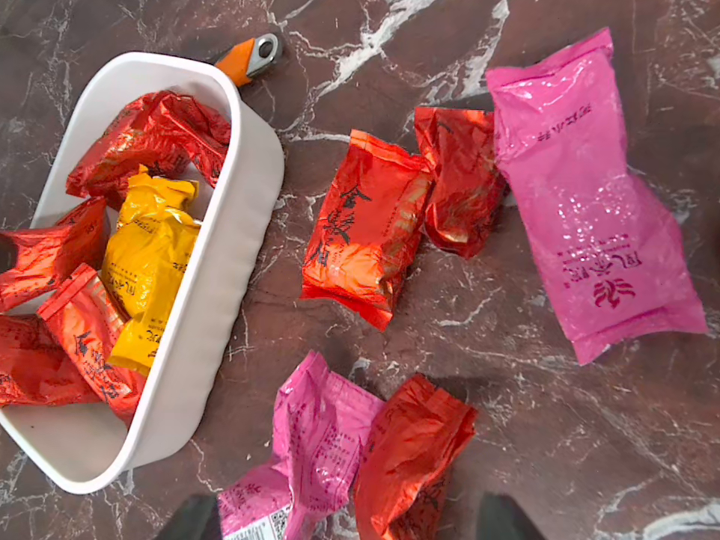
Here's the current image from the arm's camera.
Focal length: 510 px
> With the camera's rightward direction counted as positive, is the sideways correction the gripper needs to line up with the pink sachet at (603, 231) negative or positive?
positive
> Which side edge of the frame is the white storage box at (79, 443) closest to: right or left?
left
